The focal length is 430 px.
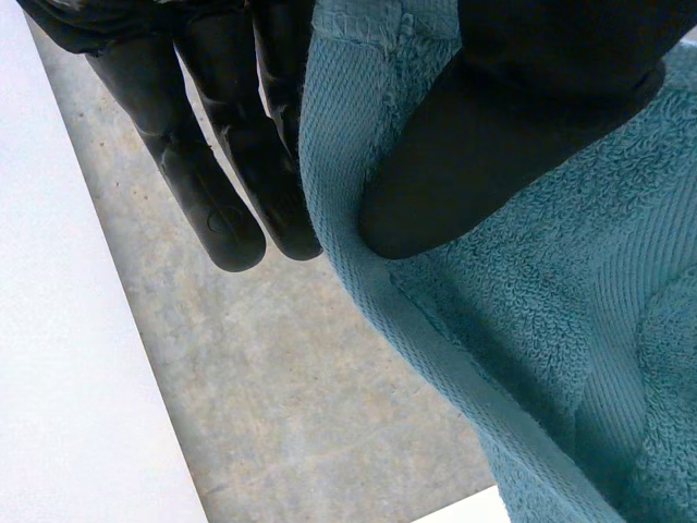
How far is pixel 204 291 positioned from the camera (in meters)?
0.59

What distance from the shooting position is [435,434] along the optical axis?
1.864 ft

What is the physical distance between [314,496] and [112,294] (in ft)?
1.22

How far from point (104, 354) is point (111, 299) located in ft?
0.24

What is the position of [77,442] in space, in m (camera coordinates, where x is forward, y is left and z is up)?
(0.454, 0.292, -0.191)

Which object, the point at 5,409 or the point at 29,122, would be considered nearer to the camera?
the point at 5,409

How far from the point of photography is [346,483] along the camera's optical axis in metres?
0.56

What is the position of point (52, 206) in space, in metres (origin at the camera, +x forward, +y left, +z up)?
(0.543, 0.380, 0.075)

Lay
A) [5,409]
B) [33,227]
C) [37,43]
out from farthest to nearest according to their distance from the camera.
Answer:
[37,43] > [33,227] > [5,409]

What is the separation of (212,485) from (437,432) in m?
0.31

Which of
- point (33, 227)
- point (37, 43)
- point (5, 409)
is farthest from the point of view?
point (37, 43)

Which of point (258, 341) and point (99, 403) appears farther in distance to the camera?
point (258, 341)

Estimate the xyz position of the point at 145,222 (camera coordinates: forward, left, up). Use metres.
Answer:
(0.597, 0.286, 0.059)

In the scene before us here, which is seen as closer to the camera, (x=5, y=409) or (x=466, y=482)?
(x=5, y=409)

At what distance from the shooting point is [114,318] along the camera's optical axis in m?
0.54

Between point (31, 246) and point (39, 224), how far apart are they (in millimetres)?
33

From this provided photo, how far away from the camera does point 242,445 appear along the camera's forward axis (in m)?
0.57

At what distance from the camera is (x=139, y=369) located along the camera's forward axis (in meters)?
0.54

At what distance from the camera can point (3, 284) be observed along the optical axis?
0.47m

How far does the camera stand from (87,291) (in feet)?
1.73

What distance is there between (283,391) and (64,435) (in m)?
0.25

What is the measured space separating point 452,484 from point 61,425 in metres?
0.47

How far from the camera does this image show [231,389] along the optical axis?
0.57 m
